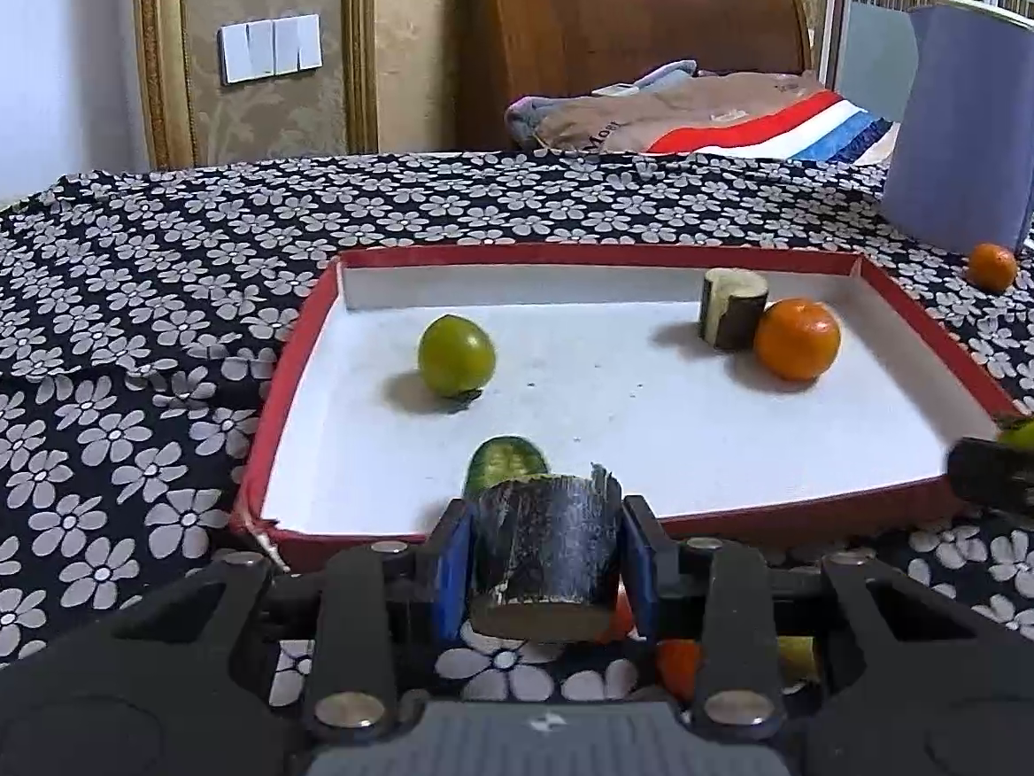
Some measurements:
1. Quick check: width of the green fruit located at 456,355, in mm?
Around 35 mm
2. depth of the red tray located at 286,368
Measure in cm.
Around 25.7 cm
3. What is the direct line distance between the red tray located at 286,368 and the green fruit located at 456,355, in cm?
Around 7.2 cm
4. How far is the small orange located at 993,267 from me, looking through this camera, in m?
Around 0.442 m
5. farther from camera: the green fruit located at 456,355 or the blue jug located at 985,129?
The blue jug
